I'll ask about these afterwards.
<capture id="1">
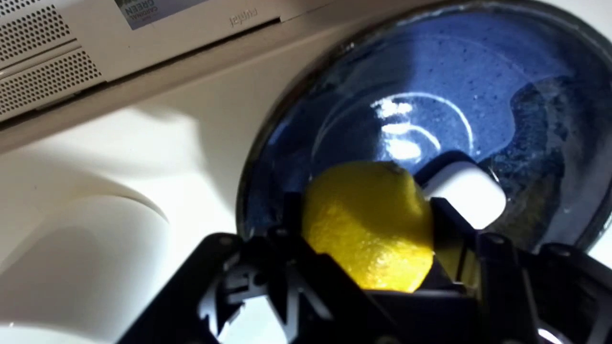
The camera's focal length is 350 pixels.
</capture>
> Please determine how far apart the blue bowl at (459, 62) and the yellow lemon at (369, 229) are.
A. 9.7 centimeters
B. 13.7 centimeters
A
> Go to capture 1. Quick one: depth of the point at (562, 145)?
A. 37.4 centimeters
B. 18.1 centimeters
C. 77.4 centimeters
B
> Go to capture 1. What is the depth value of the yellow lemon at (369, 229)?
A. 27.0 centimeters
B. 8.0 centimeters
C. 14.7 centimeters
C
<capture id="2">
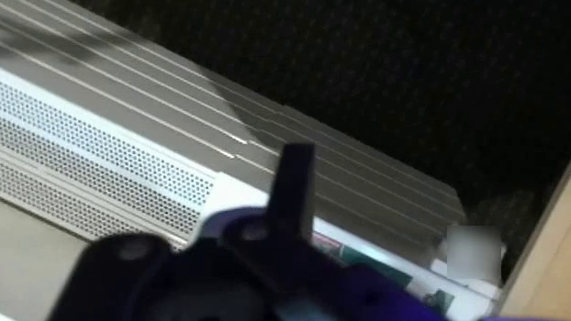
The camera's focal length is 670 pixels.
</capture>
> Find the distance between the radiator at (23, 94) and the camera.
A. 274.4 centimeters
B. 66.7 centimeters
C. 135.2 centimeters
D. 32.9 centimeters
B
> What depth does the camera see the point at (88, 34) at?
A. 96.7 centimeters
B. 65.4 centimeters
A
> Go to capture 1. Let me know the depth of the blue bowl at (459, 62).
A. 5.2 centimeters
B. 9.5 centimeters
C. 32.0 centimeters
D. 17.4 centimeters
D
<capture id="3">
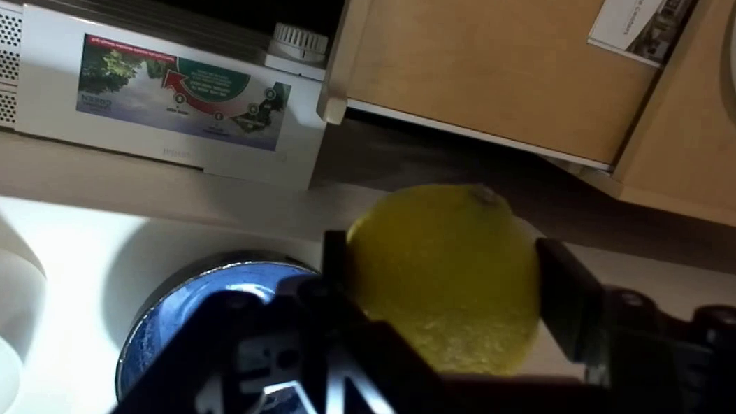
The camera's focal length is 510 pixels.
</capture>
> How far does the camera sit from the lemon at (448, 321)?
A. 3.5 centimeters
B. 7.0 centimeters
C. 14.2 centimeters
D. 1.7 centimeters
C
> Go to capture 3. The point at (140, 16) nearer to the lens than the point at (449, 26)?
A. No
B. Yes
A
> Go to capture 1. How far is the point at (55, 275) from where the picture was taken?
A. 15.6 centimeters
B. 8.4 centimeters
A
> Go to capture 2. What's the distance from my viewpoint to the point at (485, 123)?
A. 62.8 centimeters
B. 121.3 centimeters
B
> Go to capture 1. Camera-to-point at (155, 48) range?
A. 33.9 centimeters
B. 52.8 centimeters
A
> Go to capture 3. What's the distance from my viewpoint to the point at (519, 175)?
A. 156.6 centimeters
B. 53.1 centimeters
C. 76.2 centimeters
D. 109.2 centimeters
D
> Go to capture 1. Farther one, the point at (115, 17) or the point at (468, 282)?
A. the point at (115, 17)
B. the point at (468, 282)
A
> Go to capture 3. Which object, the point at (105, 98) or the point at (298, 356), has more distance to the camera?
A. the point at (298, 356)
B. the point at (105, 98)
B
